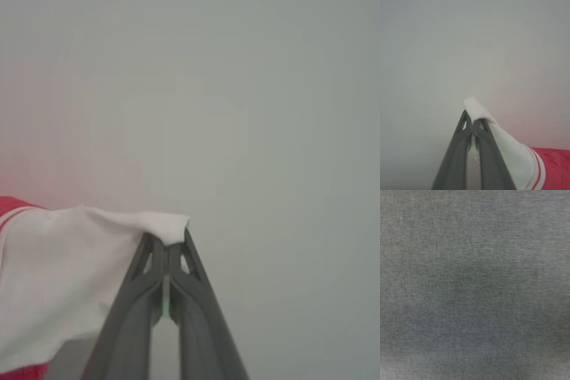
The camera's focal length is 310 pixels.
the spot at pixel column 360, row 366 further than 40 cm from cam
Answer yes or no. No.
From this vantage point, how far off is the spot at pixel column 35, row 127 (centimeters)? No need to be exact. 21 cm.
Kindly provide the distance between the spot at pixel column 168, row 153 and the spot at pixel column 29, row 177. (Unit: centimeters) No need to be exact. 10 cm.
From the camera, how far is the spot at pixel column 168, row 153 (centimeters)? No need to be exact. 21 cm.
Not the pixel distance, the real one: how far is the spot at pixel column 62, row 76 from the spot at pixel column 195, row 119 (centimeters)? No need to be exact. 9 cm.
How far is the spot at pixel column 195, row 119 from me, looking through this camera (centimeters)? No need to be exact. 20 cm.
